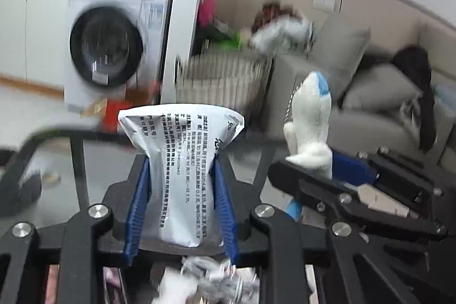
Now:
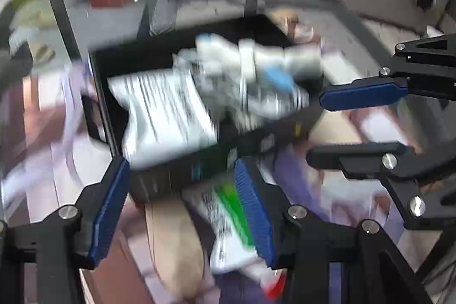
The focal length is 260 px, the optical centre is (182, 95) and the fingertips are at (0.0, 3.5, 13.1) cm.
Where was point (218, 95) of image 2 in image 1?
[217, 292]
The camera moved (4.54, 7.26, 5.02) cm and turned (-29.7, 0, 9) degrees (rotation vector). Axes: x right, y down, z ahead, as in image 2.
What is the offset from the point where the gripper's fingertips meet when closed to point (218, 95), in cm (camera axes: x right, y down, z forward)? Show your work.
In image 1: (217, 292)
Lens distortion: too large to triangulate
Estimated depth ~ 21.9 cm
Right of the camera = (x - centre x) * depth / focal length = (218 - 182) * 21.9 / 260 = 3.0 cm
Down from the camera = (y - centre y) * depth / focal length = (95 - 95) * 21.9 / 260 = 0.0 cm
Offset = (right, down, depth) - fingertips = (3.0, 0.0, 21.9) - (0.0, 3.5, 13.1) = (3.0, -3.5, 8.8) cm
Would the fingertips close on that exact spot? no
